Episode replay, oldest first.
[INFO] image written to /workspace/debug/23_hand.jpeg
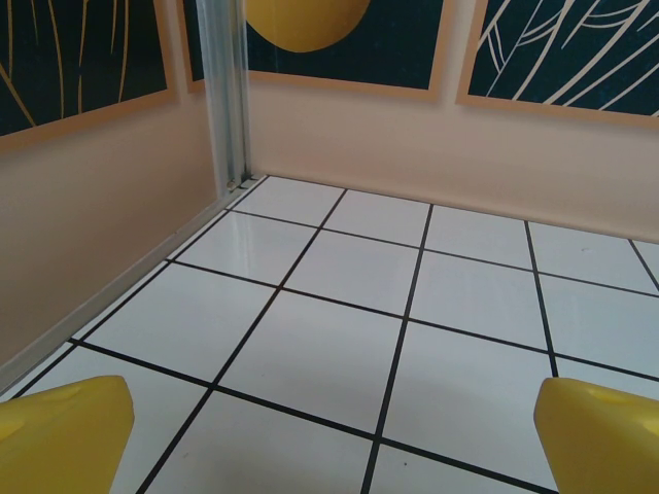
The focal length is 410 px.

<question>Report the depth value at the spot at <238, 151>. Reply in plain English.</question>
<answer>Around 53.2 cm.</answer>
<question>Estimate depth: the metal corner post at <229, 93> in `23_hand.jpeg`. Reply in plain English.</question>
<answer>The camera is 48.9 cm from the metal corner post at <229, 93> in `23_hand.jpeg`.</answer>
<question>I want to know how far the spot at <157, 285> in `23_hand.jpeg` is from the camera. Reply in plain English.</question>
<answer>Looks like 31.7 cm.</answer>
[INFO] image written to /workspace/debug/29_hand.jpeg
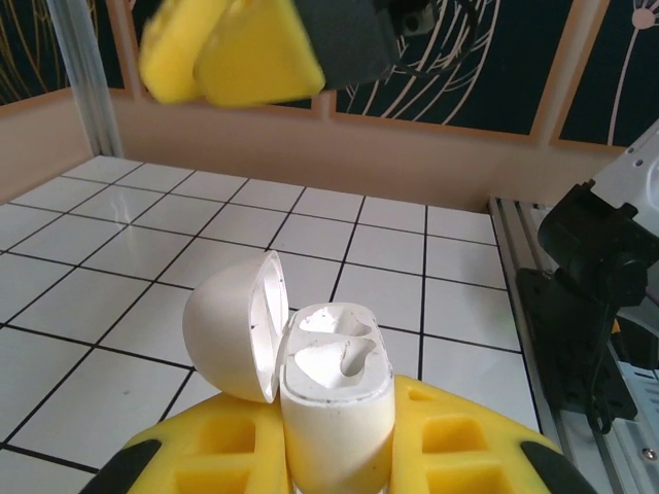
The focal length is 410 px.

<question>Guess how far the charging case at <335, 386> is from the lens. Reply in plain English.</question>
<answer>That's 6.8 cm.</answer>
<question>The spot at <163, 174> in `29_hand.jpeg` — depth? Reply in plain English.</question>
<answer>Roughly 69.2 cm from the viewpoint.</answer>
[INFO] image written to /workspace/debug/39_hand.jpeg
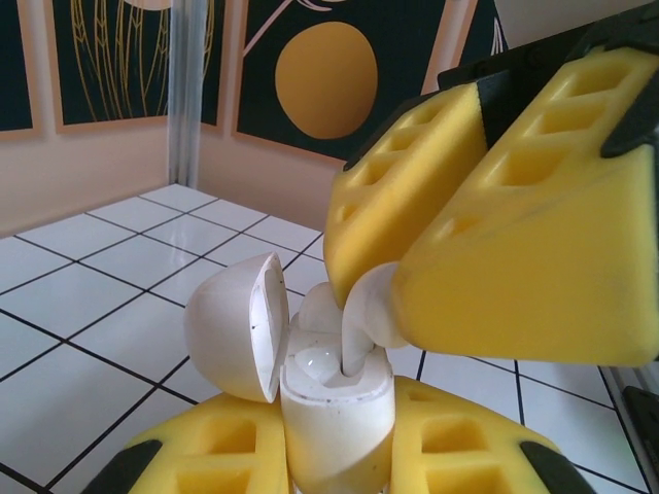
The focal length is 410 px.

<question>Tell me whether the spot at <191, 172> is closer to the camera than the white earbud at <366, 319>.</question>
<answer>No.</answer>
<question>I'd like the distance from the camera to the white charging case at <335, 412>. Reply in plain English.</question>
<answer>It's roughly 6.2 cm from the lens.</answer>
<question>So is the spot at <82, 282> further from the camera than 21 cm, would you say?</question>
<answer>Yes.</answer>
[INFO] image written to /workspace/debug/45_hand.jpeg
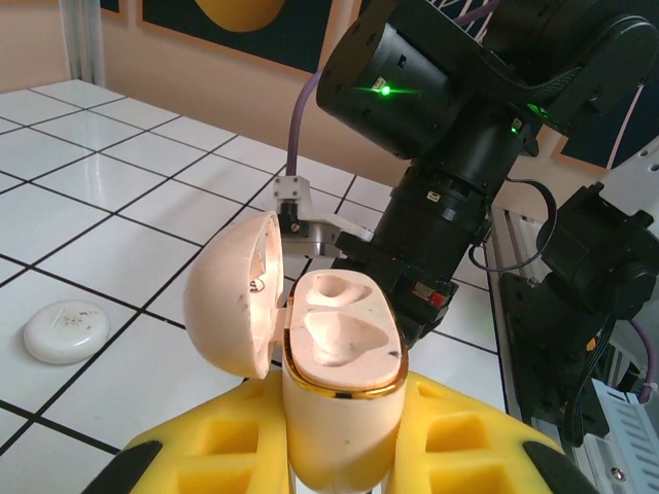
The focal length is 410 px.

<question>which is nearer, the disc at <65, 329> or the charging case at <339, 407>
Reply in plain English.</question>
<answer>The charging case, by the look of it.</answer>
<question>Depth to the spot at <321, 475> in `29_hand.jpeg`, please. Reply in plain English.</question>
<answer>The camera is 6.5 cm from the spot at <321, 475> in `29_hand.jpeg`.</answer>
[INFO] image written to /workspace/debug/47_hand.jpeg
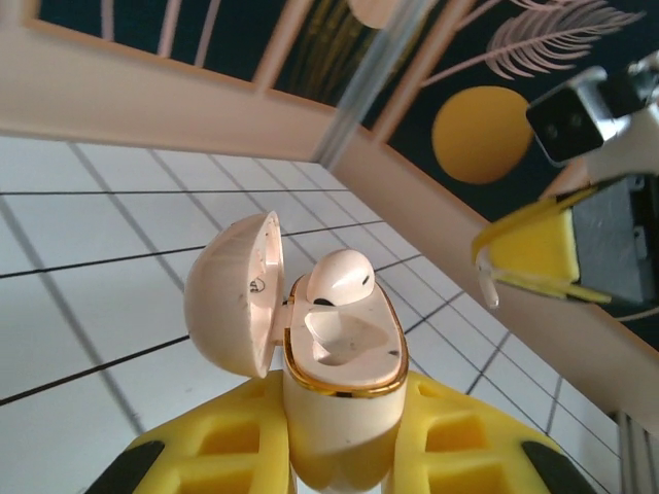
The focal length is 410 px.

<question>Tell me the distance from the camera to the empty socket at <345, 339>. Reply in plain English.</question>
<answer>That's 7.8 cm.</answer>
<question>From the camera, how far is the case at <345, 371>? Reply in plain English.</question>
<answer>It's 6.6 cm away.</answer>
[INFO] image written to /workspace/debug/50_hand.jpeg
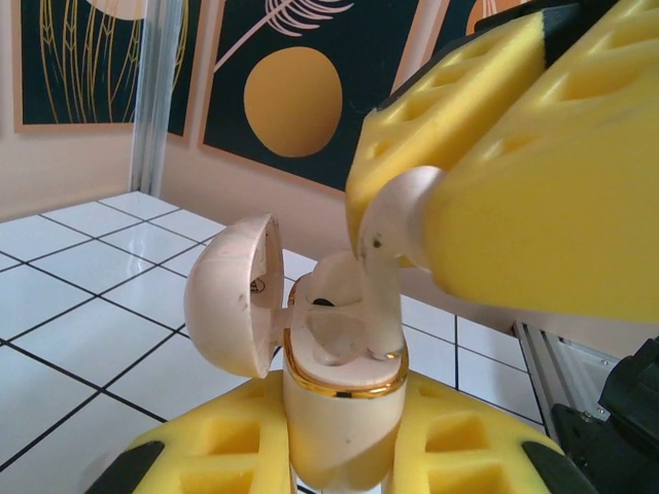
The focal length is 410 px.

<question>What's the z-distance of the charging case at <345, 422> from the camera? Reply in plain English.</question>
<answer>The camera is 6.9 cm from the charging case at <345, 422>.</answer>
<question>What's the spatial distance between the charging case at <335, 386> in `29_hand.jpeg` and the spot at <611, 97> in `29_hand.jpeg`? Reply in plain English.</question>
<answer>roughly 69.1 cm</answer>
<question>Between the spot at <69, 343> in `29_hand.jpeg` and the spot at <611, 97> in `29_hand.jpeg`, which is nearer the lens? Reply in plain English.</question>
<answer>The spot at <69, 343> in `29_hand.jpeg` is closest.</answer>
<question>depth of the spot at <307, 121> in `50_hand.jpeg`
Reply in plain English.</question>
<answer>Approximately 68.9 cm.</answer>
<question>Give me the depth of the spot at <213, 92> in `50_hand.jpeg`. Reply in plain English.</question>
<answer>Depth: 71.8 cm.</answer>
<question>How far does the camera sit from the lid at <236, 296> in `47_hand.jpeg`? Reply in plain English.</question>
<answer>The lid at <236, 296> in `47_hand.jpeg` sits about 6.7 cm away.</answer>
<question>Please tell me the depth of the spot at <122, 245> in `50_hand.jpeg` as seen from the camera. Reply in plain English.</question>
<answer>It's roughly 55.0 cm from the lens.</answer>
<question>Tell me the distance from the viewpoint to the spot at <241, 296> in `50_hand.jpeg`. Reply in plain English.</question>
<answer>It's 7.5 cm away.</answer>
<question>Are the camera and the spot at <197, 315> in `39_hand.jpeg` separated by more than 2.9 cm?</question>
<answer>Yes.</answer>
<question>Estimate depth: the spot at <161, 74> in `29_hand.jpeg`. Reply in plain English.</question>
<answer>15.9 cm or so.</answer>
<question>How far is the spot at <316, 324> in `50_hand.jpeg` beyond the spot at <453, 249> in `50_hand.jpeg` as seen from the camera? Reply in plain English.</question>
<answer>2.5 cm, approximately.</answer>
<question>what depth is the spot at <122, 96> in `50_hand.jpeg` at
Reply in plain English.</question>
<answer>About 68.7 cm.</answer>
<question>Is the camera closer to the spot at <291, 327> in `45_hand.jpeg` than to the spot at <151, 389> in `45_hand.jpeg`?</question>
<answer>Yes.</answer>
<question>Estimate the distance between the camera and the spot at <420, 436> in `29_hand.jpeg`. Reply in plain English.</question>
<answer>6.4 cm, roughly.</answer>
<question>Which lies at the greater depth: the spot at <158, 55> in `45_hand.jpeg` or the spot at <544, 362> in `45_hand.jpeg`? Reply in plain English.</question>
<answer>That would be the spot at <158, 55> in `45_hand.jpeg`.</answer>
